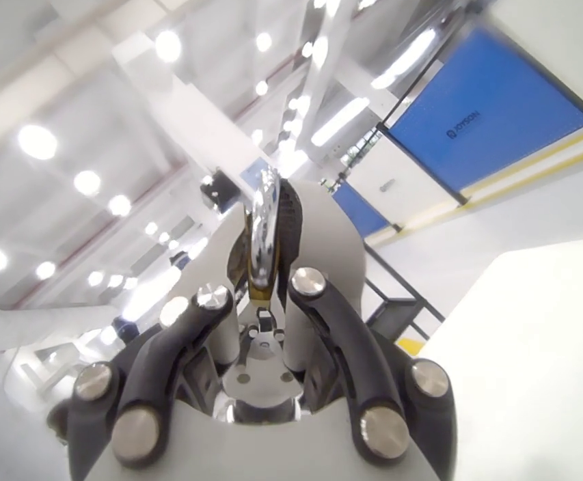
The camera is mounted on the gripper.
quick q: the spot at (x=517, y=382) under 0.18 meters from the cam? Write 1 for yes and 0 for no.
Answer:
0
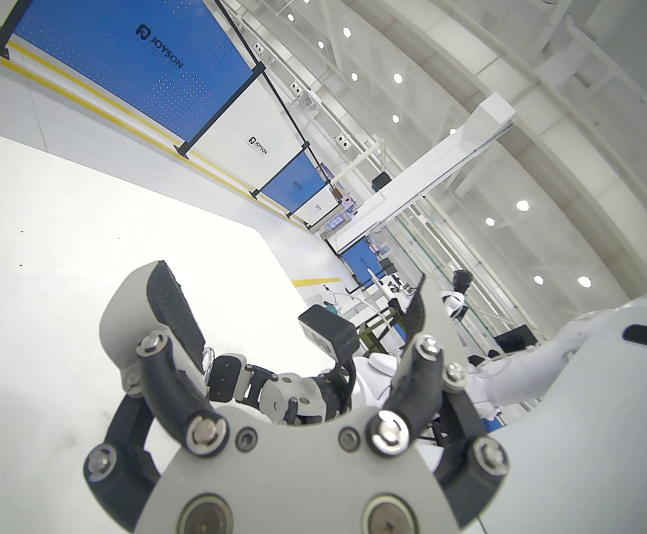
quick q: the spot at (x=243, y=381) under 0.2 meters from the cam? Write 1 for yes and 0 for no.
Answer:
0
